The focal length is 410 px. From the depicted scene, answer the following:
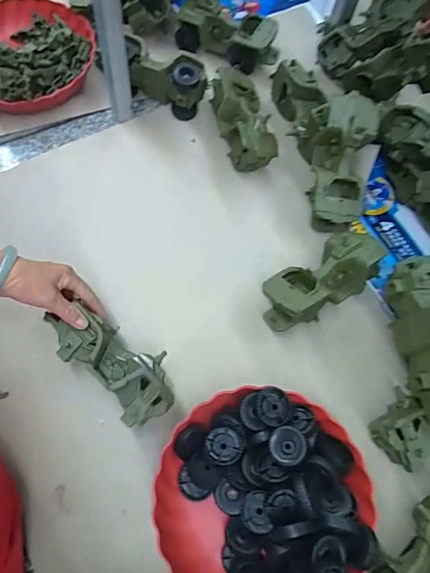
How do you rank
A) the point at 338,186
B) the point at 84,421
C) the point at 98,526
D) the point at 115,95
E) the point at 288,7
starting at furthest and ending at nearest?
the point at 288,7
the point at 115,95
the point at 338,186
the point at 84,421
the point at 98,526

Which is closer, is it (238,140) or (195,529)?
(195,529)

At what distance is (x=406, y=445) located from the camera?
1.606ft

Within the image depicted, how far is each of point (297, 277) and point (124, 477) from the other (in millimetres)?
345

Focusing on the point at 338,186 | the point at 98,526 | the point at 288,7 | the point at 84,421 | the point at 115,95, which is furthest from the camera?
the point at 288,7

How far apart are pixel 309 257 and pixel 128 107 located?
40.3 cm

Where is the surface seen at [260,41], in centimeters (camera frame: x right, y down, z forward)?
(7.8, -42.4, 72.5)

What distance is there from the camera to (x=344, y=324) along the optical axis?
2.034 ft

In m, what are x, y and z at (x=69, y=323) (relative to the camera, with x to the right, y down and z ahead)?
(-0.172, 0.044, 0.484)

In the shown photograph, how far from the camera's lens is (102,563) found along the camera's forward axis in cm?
46.8

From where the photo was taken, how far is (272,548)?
0.448 m

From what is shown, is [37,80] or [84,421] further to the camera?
[37,80]

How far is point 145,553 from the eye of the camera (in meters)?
0.470

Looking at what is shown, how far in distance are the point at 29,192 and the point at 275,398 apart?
1.681 feet

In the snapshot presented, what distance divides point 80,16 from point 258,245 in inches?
20.54

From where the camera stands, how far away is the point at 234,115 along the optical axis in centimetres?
68.1

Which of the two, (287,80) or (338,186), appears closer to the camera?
(338,186)

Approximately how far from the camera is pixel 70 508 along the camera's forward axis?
0.485 m

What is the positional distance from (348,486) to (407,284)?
0.248m

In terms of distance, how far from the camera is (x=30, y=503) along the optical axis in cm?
48.5

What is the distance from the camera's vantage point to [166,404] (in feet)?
1.586

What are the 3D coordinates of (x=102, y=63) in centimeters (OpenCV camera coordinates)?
(-19.2, -37.8, 69.9)

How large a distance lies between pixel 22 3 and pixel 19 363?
0.671 meters
